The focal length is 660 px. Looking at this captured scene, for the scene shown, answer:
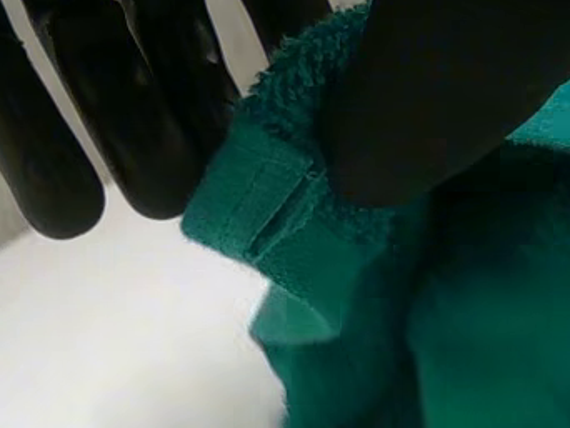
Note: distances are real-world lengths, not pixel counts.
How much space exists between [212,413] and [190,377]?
3.4 centimetres

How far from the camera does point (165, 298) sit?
0.405 meters

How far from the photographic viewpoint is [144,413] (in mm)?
317

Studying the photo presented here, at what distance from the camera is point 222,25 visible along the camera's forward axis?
691 millimetres

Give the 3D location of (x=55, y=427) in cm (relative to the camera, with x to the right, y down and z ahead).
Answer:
(-12.2, 11.3, 33.6)

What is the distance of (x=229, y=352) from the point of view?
33.3 centimetres

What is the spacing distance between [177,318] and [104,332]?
5.6 centimetres

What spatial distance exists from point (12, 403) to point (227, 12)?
1.522 ft

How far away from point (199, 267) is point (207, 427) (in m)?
0.148

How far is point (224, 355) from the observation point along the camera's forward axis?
0.331 meters

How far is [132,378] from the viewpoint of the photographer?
34.6 cm

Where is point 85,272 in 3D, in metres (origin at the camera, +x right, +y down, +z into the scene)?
(-0.155, 0.045, 0.498)

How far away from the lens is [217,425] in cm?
28.9

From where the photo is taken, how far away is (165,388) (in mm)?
327
